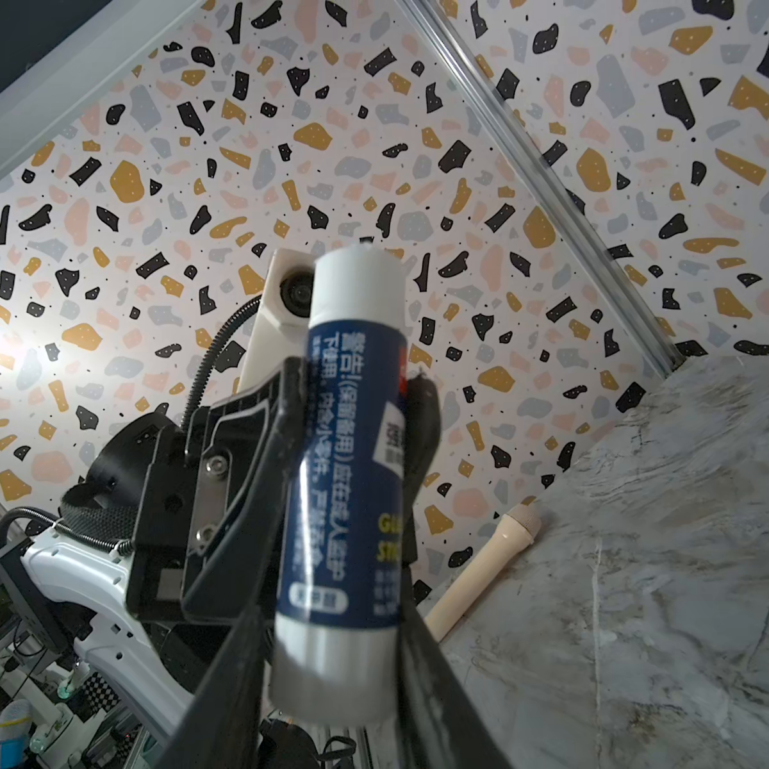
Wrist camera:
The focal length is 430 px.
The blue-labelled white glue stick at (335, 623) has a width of 21mm.
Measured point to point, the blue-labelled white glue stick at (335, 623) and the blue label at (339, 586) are 6mm apart.
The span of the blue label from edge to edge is 21mm.
